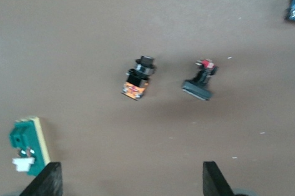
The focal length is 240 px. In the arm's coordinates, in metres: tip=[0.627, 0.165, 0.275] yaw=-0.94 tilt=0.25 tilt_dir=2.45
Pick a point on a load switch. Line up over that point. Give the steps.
Load switch: pixel (29, 146)
Going straight down, the gripper lands at: (178, 87)
Offset right in the picture ≈ -0.290 m
Offset up in the picture ≈ -0.120 m
Picture right, in the arm's axes = (cos(yaw), sin(yaw)) = (cos(-0.94), sin(-0.94)) = (0.590, -0.808)
Picture up, in the arm's axes = (-sin(yaw), cos(yaw)) = (0.808, 0.590)
Move = offset right × picture right + offset up × picture up = -0.290 × (0.590, -0.808) + (-0.120) × (0.808, 0.590) = (-0.268, 0.164) m
New position = tip + move = (0.627, 0.165) + (-0.268, 0.164) = (0.359, 0.329) m
Distance to move = √((-0.268)² + 0.164²) = 0.314 m
Already lined up (within 0.02 m)? 0.314 ≥ 0.02, so no
